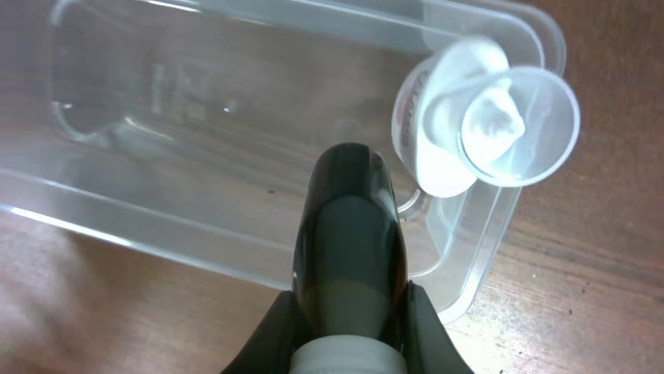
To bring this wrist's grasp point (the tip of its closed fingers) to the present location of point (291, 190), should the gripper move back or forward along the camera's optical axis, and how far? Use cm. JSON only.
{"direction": "forward", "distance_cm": 15.5}

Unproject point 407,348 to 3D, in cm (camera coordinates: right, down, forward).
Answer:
(1.5, 3.1, 6.3)

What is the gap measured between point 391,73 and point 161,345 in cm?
30.5

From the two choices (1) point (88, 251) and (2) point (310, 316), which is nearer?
(2) point (310, 316)

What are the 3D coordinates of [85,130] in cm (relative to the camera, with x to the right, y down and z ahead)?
(-19.2, -4.4, 26.3)

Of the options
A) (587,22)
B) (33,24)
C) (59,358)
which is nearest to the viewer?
(587,22)

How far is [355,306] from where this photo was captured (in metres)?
0.077

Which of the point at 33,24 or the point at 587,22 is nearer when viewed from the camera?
the point at 587,22

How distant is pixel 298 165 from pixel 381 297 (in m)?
0.173

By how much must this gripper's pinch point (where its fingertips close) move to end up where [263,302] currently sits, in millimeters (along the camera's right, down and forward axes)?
(-54, 62, 183)

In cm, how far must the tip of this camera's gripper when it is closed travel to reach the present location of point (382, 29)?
18.2

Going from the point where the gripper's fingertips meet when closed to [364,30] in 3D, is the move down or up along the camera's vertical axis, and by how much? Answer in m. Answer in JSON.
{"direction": "up", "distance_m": 0.134}

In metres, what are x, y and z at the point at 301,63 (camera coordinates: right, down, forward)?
(-0.019, -0.082, 0.226)

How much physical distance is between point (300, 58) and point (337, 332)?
0.194 metres

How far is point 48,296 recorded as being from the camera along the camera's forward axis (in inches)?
12.24

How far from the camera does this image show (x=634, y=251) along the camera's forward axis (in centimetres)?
22.5

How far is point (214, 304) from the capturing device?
0.938ft

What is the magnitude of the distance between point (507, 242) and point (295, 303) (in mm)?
203

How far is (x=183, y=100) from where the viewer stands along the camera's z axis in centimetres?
24.5

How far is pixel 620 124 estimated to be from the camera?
207 mm

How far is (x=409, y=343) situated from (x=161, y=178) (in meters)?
0.250

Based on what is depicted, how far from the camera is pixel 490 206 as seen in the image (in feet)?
0.759

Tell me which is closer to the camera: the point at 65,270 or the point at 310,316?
the point at 310,316

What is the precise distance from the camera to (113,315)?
305mm

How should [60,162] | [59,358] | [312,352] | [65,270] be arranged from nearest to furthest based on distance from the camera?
[312,352] < [60,162] < [65,270] < [59,358]

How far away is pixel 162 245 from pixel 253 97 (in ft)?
0.482

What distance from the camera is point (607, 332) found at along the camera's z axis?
0.242 meters
